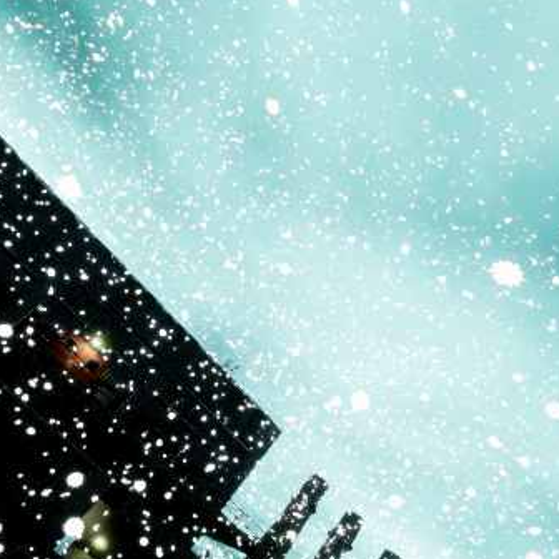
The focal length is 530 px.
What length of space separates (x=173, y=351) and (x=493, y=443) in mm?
27514

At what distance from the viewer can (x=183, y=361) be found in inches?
1308

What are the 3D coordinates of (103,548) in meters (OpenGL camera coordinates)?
(-9.79, -15.17, -28.41)

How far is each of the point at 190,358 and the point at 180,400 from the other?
267cm

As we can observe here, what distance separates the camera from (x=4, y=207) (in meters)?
31.0

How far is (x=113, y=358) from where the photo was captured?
31494 millimetres

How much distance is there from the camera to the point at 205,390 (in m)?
33.6

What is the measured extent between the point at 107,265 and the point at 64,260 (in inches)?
92.5

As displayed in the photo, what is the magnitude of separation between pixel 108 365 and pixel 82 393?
4.10 meters

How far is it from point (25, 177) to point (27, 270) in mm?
5338

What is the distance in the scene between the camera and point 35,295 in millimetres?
30242

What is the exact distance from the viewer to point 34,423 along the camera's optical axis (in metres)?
21.5

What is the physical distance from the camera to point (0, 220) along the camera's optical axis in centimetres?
3080

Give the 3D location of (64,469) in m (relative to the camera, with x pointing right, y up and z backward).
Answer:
(-8.84, -8.01, -21.53)

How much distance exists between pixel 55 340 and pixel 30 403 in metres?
3.68

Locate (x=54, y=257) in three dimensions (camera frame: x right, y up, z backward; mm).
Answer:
(-12685, 888, -31526)

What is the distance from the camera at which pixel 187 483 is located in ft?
93.2

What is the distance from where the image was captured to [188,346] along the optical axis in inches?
1325
